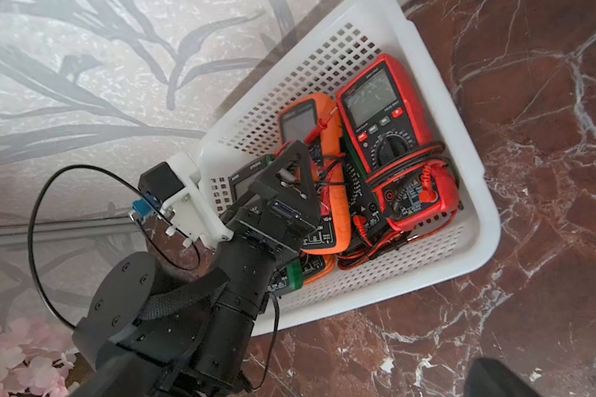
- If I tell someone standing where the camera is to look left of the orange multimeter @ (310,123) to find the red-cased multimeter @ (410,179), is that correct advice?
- No.
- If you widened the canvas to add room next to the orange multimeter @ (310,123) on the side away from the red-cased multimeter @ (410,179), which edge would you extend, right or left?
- Left.
